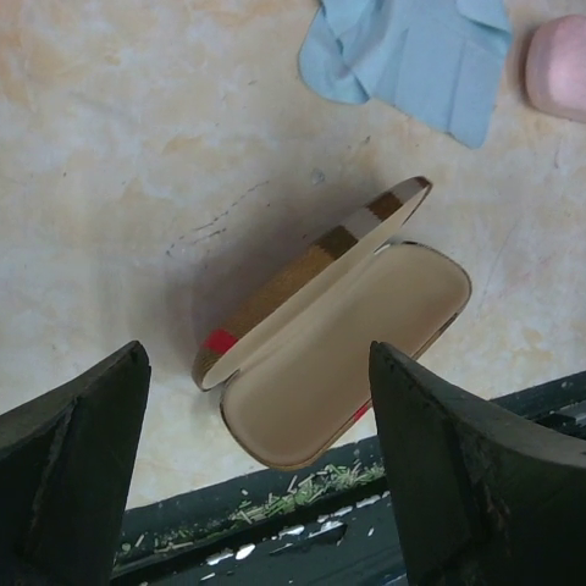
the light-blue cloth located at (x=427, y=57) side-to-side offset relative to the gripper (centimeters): right: 10.6
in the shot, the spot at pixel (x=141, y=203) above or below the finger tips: above
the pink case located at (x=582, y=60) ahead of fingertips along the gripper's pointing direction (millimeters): 250
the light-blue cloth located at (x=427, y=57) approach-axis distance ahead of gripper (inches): 9.0
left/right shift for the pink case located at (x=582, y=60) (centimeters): right: 22.0
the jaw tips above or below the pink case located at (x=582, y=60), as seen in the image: below
